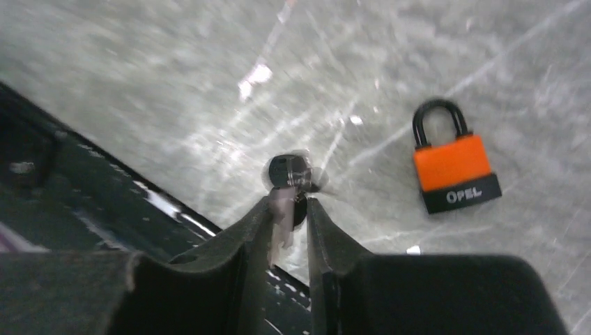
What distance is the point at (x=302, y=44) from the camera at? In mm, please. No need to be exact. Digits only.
220
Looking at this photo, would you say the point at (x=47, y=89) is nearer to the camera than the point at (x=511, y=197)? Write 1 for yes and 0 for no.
0
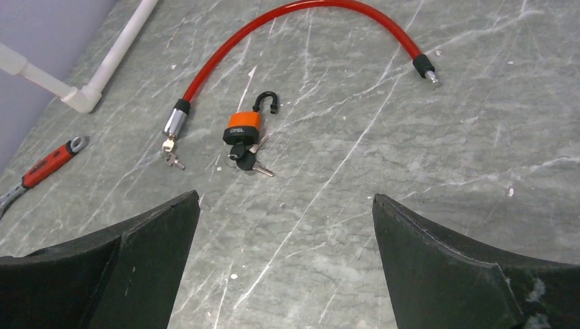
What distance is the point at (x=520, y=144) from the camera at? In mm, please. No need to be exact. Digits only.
287
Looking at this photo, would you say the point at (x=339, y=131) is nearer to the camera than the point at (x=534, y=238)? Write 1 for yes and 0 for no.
0
